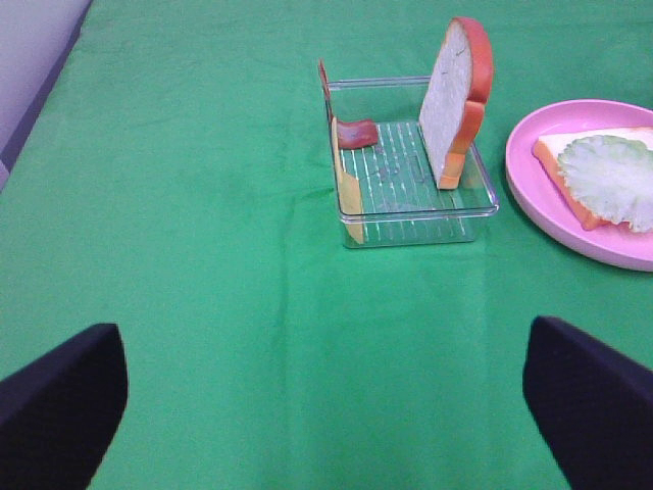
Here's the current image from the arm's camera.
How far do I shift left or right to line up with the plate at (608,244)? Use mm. 249 mm to the right.
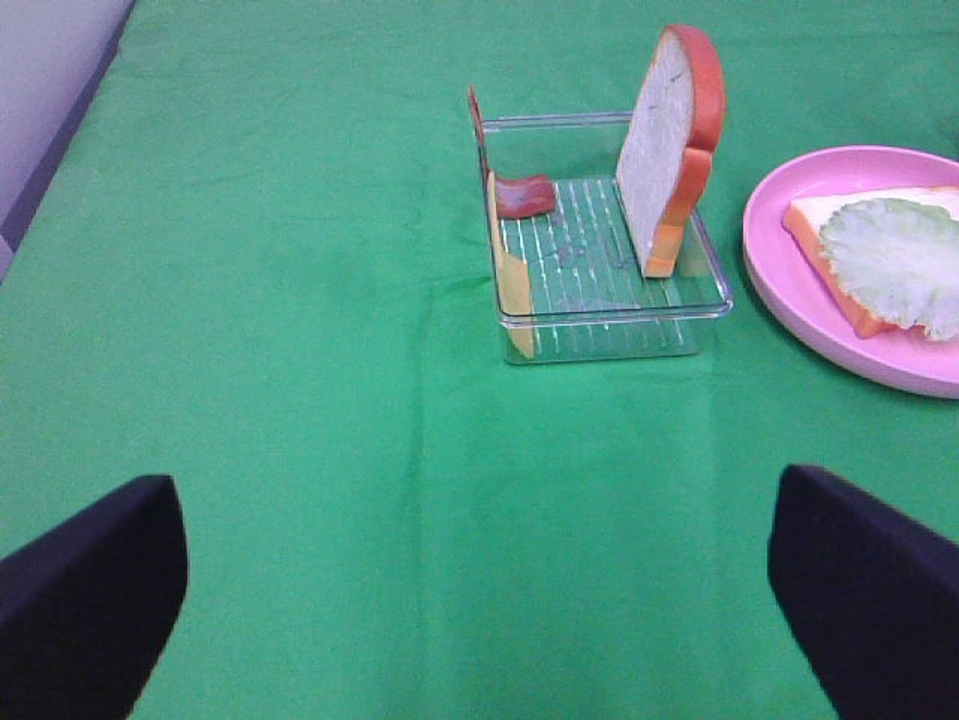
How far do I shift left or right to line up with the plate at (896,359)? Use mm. 251 mm to the right.
